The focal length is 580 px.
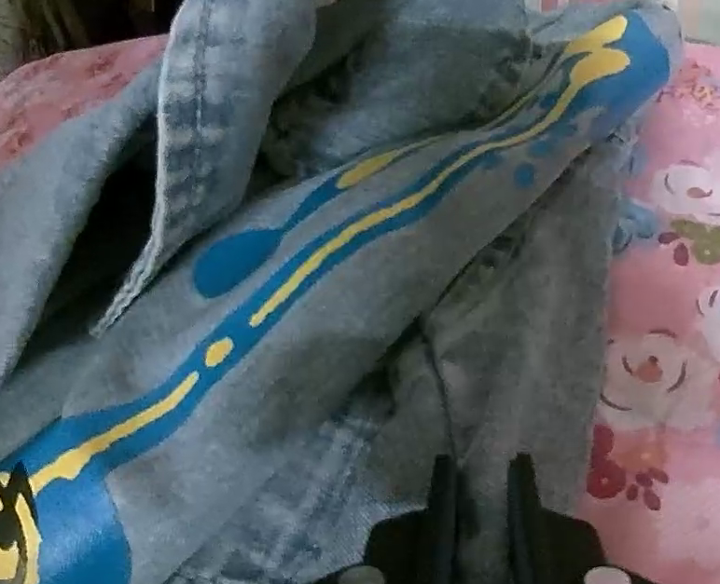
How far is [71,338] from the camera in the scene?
0.155 metres

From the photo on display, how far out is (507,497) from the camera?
10.5 centimetres

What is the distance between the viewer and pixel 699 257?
0.170 meters

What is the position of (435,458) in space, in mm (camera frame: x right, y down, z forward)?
(15, 34, 112)

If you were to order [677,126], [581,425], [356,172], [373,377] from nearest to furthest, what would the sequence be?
[581,425] < [373,377] < [356,172] < [677,126]

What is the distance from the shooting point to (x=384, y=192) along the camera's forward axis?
0.164m

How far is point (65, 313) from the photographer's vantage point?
0.539ft

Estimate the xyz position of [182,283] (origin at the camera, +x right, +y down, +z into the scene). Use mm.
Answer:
(-52, -3, 162)

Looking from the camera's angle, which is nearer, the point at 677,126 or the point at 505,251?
the point at 505,251

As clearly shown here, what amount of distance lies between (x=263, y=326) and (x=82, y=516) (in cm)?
7.1

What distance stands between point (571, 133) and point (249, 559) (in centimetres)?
15.7

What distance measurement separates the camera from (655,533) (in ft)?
0.388

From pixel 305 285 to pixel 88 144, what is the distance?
0.078 meters

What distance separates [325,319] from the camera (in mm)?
146

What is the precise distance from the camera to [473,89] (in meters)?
0.189

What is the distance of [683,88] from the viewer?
23.6 centimetres

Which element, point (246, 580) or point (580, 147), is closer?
point (246, 580)

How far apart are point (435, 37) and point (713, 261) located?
0.122 meters

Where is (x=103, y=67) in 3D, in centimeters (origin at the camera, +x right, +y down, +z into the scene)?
(-21.8, -18.2, 41.5)

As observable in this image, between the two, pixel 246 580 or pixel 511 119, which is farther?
pixel 511 119

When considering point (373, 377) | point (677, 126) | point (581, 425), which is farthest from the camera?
point (677, 126)

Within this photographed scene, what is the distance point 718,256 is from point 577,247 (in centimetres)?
5.7

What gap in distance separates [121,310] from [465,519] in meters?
0.113
